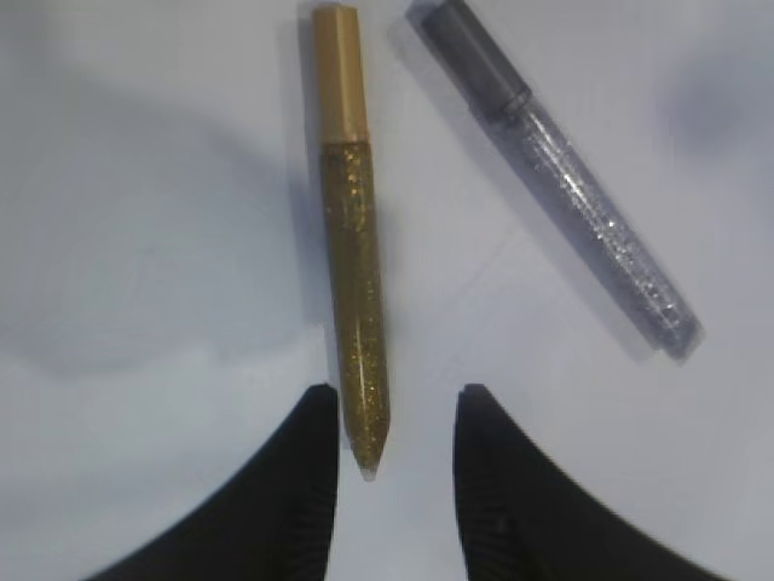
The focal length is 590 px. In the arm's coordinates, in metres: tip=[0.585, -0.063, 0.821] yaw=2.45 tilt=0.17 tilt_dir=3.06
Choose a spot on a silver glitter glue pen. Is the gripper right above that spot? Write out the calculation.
Silver glitter glue pen: at (569, 194)
Spot straight below the gripper: (373, 337)
Gap right in the picture ≈ 0.058 m
Gap up in the picture ≈ 0.039 m
Picture right, in the arm's axes = (cos(yaw), sin(yaw)) = (cos(2.45), sin(2.45)) = (-0.770, 0.638)
Picture up, in the arm's axes = (-sin(yaw), cos(yaw)) = (-0.638, -0.770)
Move = gap right × picture right + gap up × picture up = 0.058 × (-0.770, 0.638) + 0.039 × (-0.638, -0.770) = (-0.070, 0.007) m
Target = tip + move = (0.585, -0.063) + (-0.070, 0.007) = (0.515, -0.056) m
Length of the move = √((-0.070)² + 0.007²) = 0.070 m
Lined up (within 0.02 m)? 0.070 ≥ 0.02, so no
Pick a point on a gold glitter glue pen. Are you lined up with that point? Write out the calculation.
Gold glitter glue pen: at (354, 243)
Spot straight below the gripper: (373, 337)
Gap right in the picture ≈ -0.004 m
Gap up in the picture ≈ 0.027 m
Picture right, in the arm's axes = (cos(yaw), sin(yaw)) = (cos(2.45), sin(2.45)) = (-0.770, 0.638)
Picture up, in the arm's axes = (-sin(yaw), cos(yaw)) = (-0.638, -0.770)
Move = gap right × picture right + gap up × picture up = -0.004 × (-0.770, 0.638) + 0.027 × (-0.638, -0.770) = (-0.014, -0.023) m
Target = tip + move = (0.585, -0.063) + (-0.014, -0.023) = (0.571, -0.086) m
Length of the move = √((-0.014)² + (-0.023)²) = 0.027 m
Lined up (within 0.02 m)? 0.027 ≥ 0.02, so no
